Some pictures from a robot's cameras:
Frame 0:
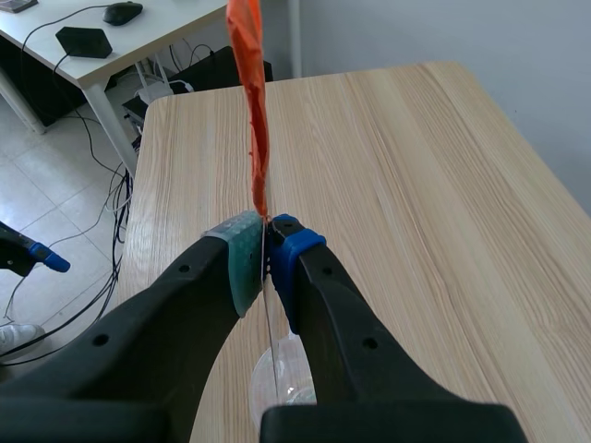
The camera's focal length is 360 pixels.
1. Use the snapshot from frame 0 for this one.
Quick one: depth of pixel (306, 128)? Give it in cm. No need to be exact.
59 centimetres.
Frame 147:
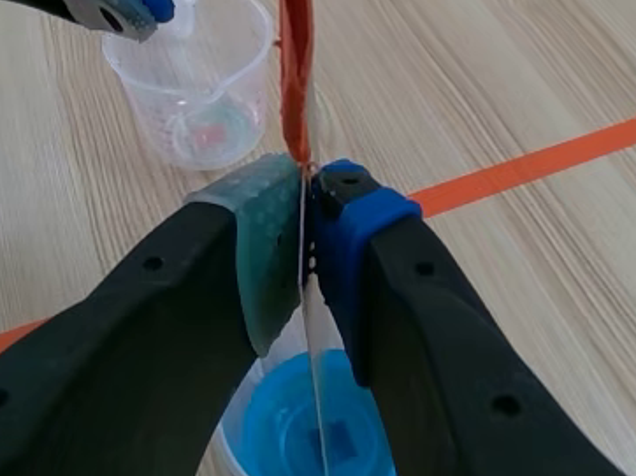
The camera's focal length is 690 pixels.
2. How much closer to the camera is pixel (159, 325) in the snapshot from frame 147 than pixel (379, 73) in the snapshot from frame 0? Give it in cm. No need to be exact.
59 centimetres.
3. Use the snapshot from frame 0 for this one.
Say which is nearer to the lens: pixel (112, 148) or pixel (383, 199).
Pixel (383, 199).
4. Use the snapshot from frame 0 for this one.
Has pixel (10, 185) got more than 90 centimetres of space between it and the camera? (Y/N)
Y.
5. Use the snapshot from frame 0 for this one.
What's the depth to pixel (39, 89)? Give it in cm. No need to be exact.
172 centimetres.
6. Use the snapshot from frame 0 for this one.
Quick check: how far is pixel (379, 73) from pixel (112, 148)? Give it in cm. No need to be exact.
143 centimetres.
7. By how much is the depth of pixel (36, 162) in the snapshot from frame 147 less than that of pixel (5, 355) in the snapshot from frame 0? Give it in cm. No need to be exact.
64 centimetres.
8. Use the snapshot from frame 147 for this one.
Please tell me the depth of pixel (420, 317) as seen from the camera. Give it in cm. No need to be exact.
8 centimetres.
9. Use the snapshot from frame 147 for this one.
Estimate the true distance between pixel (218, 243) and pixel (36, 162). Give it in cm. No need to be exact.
40 centimetres.
